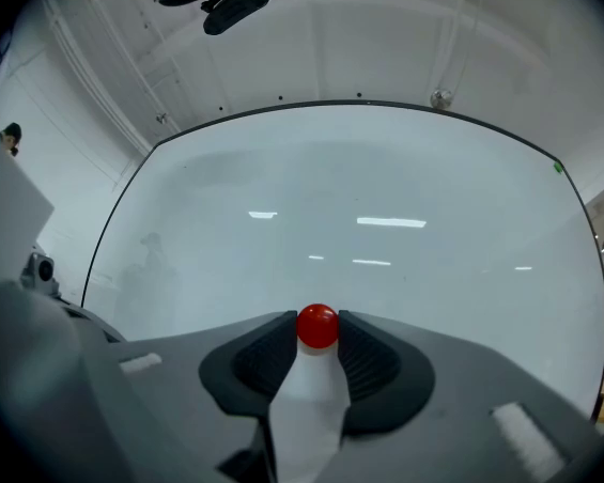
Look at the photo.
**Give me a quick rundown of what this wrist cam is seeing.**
A gripper with dark, ribbed fingertips is holding a small round object in front of a large, glossy white panel with a dark border. Bright light reflections show on the panel, and pale walls or ceiling surround it.

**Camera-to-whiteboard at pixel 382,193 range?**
0.145 m

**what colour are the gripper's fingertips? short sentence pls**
The fingertips are black.

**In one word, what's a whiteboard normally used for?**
Writing

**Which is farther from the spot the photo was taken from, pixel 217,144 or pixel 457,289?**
pixel 217,144

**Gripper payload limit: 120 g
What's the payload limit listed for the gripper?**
120 g

